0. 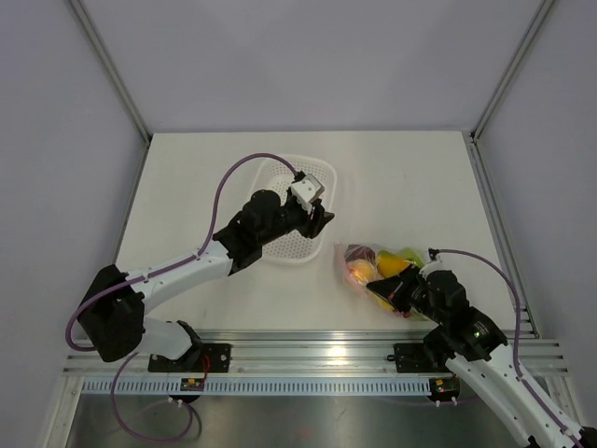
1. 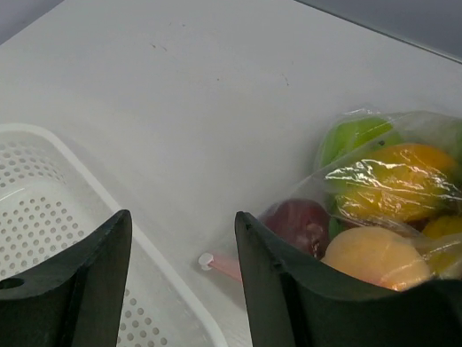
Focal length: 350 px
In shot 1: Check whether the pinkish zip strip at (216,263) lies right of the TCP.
yes

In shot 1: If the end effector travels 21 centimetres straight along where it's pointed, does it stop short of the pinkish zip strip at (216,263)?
no

